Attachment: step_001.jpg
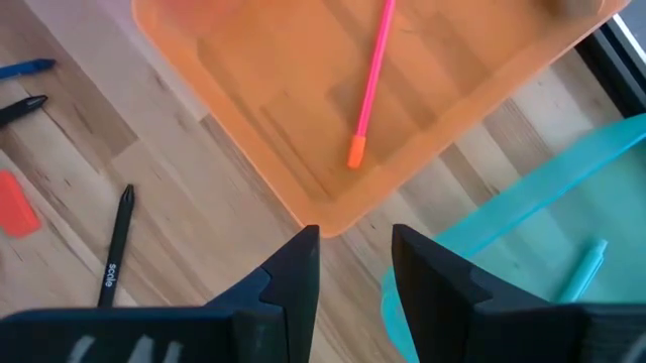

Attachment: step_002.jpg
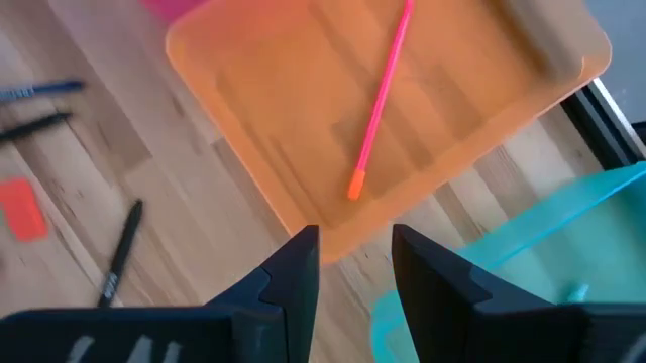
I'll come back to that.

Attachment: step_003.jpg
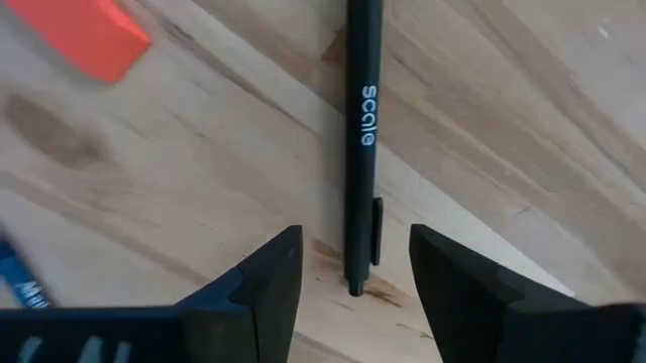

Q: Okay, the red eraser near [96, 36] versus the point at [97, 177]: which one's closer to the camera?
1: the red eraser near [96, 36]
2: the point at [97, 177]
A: 1
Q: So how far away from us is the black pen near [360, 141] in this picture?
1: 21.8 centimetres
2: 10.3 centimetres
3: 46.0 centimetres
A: 2
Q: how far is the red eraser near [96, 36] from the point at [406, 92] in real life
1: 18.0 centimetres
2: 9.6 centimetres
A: 2
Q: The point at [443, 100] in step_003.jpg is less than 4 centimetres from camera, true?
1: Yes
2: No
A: 2
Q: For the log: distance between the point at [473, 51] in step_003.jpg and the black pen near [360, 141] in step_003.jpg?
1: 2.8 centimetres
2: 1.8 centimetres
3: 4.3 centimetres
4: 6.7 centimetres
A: 3
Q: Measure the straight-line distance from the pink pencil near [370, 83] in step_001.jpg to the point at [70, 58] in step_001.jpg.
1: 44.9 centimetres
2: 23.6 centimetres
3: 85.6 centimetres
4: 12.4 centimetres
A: 2
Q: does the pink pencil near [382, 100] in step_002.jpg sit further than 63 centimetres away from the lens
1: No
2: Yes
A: 1
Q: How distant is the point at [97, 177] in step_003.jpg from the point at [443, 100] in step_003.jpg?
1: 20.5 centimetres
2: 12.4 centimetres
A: 2
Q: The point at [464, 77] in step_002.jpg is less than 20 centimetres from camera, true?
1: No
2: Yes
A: 1
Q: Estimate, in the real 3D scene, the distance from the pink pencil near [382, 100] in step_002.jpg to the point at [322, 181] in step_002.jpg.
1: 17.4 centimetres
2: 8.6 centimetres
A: 2
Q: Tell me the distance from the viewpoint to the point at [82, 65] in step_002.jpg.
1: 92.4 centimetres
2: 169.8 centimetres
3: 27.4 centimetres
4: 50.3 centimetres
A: 3
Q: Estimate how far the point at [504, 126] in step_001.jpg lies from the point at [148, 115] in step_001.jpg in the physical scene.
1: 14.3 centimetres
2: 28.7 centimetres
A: 2
